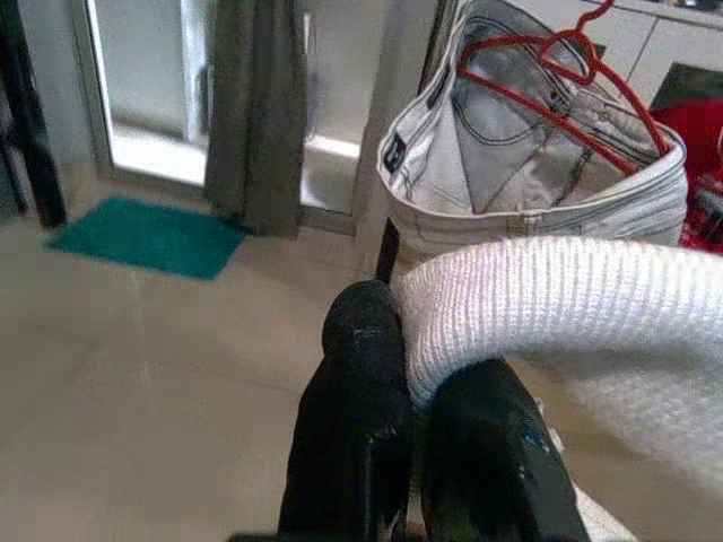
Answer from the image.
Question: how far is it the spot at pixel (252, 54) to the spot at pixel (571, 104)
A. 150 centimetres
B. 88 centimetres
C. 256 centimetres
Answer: B

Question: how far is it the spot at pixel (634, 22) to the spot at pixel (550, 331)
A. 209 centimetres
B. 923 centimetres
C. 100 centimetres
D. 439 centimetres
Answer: C

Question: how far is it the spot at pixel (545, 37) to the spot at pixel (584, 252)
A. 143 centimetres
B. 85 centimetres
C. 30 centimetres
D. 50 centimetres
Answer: D

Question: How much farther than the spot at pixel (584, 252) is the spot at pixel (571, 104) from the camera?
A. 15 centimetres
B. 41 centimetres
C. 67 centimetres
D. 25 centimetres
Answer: B

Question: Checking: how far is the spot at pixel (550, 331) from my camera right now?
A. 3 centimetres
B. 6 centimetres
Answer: B

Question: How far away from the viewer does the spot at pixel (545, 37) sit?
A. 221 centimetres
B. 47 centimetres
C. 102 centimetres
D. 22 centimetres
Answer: B

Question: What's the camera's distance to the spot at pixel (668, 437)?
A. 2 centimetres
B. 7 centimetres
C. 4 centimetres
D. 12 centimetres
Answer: B

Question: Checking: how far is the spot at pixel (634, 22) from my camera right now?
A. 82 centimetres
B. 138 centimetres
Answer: A

